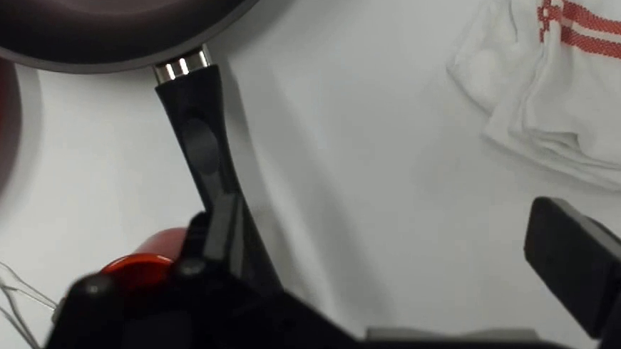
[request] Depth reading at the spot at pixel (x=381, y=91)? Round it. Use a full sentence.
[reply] From where the picture was taken, the spot at pixel (x=381, y=91) is about 15 inches away.
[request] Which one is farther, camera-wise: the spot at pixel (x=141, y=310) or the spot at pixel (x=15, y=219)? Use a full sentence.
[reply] Depth comparison of the spot at pixel (x=141, y=310) and the spot at pixel (x=15, y=219): the farther is the spot at pixel (x=15, y=219).
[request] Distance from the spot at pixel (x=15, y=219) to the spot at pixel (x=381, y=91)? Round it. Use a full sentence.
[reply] The vector from the spot at pixel (x=381, y=91) to the spot at pixel (x=15, y=219) has a length of 12 inches.
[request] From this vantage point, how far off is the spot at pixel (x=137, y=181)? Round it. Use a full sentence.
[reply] In this image, the depth of the spot at pixel (x=137, y=181) is roughly 15 inches.
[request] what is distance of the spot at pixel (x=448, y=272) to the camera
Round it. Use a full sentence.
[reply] The spot at pixel (x=448, y=272) appears at a camera distance of 16 inches.
